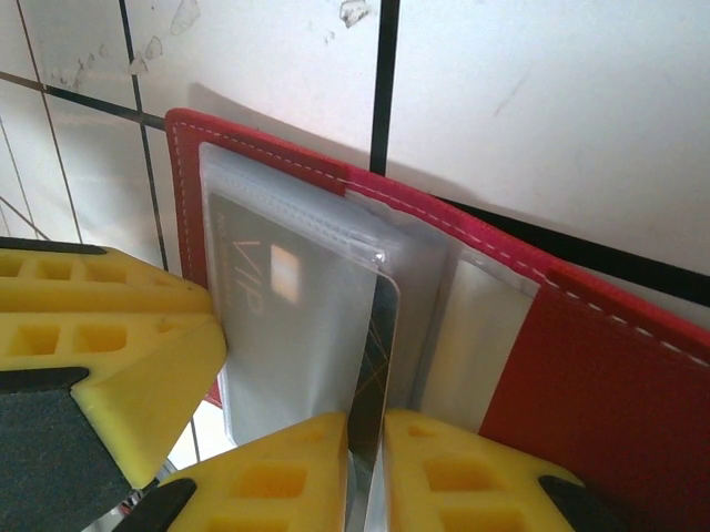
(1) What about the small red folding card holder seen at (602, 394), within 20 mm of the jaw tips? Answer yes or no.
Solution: no
